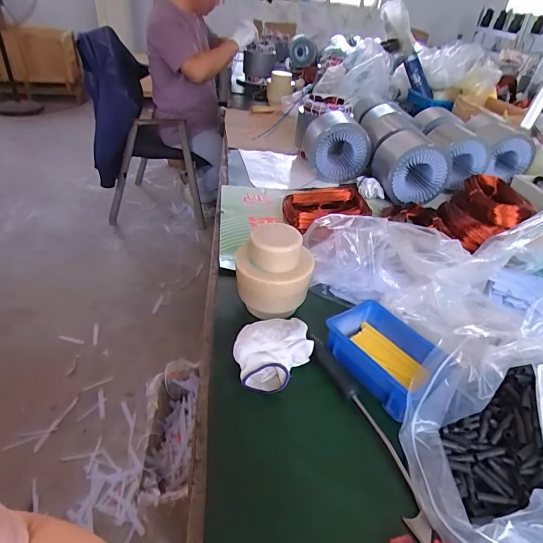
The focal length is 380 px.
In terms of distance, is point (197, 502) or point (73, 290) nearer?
point (197, 502)

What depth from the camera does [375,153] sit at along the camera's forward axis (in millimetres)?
1056

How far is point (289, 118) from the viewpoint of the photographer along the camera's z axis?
1350 mm

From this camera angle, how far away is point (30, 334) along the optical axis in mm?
1578

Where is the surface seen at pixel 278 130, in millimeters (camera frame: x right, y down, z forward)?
(27, -503, 1373)

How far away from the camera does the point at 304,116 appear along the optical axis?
1.16m

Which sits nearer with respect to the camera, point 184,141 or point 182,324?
point 182,324

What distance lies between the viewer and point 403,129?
1016 millimetres

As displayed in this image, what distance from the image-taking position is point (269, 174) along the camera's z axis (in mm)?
1144

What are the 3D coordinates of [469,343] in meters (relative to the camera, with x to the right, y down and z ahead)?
(0.200, 0.073, 0.387)

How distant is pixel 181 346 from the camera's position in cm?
156.9

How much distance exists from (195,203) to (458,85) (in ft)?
5.30

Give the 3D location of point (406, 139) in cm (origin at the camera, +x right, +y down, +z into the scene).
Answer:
(35.5, -34.6, 100.9)

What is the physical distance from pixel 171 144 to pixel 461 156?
1.56m

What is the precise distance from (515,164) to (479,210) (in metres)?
0.31

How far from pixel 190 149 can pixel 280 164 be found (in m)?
1.16

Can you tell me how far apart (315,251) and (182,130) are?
5.619 feet

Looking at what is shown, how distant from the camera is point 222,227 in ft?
2.62

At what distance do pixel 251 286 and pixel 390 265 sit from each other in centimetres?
28.1

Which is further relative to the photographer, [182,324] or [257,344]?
[182,324]

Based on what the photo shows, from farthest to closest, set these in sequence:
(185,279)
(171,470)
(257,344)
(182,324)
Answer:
(185,279)
(182,324)
(171,470)
(257,344)

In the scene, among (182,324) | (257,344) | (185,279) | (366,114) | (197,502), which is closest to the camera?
(197,502)

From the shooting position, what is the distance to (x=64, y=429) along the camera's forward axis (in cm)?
127.0
